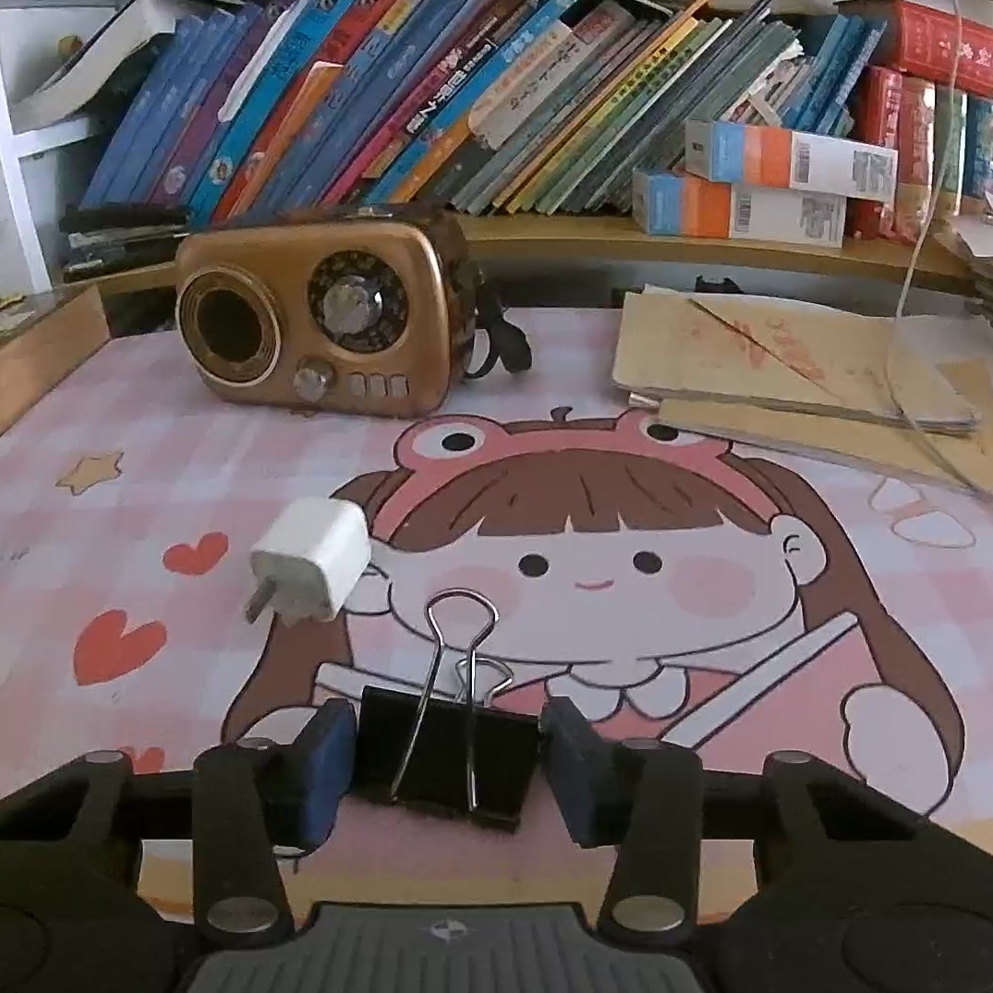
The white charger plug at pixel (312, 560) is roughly 1.4 inches across.
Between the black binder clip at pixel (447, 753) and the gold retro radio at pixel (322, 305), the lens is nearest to the black binder clip.
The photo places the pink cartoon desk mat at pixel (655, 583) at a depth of 8.2 inches.
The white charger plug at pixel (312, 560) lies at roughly 7.6 inches from the camera.
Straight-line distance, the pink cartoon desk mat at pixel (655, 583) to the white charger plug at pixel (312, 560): 4.1 inches.
